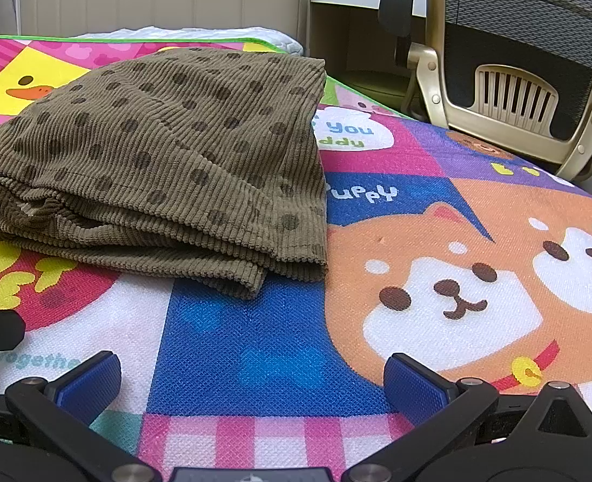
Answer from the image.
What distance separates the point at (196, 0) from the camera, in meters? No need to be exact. 1.15m
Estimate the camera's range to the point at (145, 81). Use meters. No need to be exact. 0.19m
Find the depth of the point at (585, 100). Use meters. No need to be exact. 0.70m
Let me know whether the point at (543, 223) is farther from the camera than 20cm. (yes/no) Yes
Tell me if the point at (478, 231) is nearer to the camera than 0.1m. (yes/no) No
